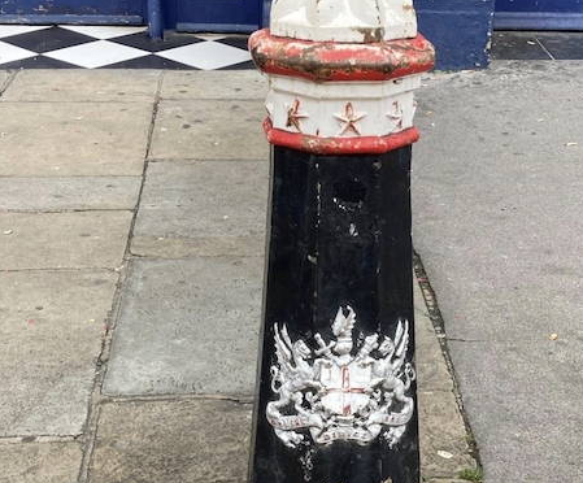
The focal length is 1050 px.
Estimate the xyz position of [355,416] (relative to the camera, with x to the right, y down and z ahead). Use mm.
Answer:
(142, 390, 2325)

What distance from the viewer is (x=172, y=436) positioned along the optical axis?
308cm

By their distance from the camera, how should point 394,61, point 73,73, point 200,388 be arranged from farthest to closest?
point 73,73, point 200,388, point 394,61

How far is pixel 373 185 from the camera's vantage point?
2171mm

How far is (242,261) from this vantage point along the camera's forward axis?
426 centimetres

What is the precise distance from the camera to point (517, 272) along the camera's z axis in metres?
4.22

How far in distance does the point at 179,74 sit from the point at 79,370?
12.2 feet

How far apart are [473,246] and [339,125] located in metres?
2.47

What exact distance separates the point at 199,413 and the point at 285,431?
2.83 ft

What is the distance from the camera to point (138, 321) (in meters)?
3.77

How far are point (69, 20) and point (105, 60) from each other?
3.11 feet

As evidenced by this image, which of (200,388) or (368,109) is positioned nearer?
(368,109)

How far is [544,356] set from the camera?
11.7 ft

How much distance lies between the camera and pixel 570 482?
2891mm

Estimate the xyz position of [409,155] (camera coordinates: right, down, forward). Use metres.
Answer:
(0.26, -0.19, 2.27)

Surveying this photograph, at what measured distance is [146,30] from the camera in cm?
779

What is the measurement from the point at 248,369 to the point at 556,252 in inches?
63.9

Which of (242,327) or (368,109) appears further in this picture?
(242,327)

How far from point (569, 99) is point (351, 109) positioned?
470 centimetres

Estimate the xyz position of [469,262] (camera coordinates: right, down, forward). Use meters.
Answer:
(0.73, 0.09, 4.30)

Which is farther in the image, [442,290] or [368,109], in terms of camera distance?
[442,290]

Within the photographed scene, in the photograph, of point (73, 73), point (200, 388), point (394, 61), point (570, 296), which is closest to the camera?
point (394, 61)

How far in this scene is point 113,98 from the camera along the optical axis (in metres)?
6.37
